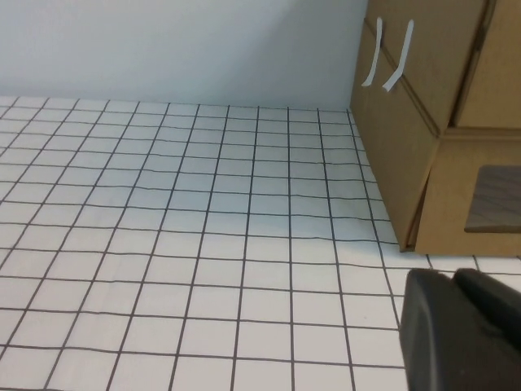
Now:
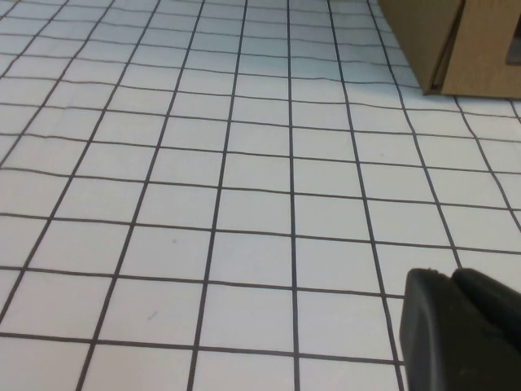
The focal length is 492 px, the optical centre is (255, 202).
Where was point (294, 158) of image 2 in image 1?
[294, 324]
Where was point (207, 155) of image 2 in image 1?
[224, 324]
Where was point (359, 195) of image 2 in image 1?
[346, 361]
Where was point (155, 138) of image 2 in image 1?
[183, 309]
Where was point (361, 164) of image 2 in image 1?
[348, 328]
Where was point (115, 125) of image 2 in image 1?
[151, 298]
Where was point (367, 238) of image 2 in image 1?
out of view
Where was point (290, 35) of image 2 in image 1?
[290, 191]
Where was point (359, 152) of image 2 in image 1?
[346, 316]
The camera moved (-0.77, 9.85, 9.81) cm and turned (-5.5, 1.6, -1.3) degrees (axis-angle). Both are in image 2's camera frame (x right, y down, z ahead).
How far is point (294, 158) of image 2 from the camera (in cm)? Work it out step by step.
Same point in image 1: (294, 324)
Lens distortion: small
Corrected for the turn = (294, 324) rotated by (5.5, -1.6, 1.3) degrees = (277, 275)
Parallax in y = 275 - 158 = 117 px
Pixels from centre = 275 - 202 = 73 px
Depth = (focal length * move down - pixels from centre * move ahead) / parallax = (492 * 9.85 - 73 * 9.81) / 117 = (4846.2 - 716.13) / 117 = 4130.07 / 117 = 35.3 cm
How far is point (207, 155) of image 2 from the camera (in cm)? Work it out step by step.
Same point in image 1: (224, 324)
Lens distortion: small
Corrected for the turn = (224, 324) rotated by (5.5, -1.6, 1.3) degrees = (209, 274)
Parallax in y = 274 - 155 = 119 px
Pixels from centre = 274 - 202 = 72 px
Depth = (focal length * move down - pixels from centre * move ahead) / parallax = (492 * 9.85 - 72 * 9.81) / 119 = (4846.2 - 706.32) / 119 = 4139.88 / 119 = 34.8 cm
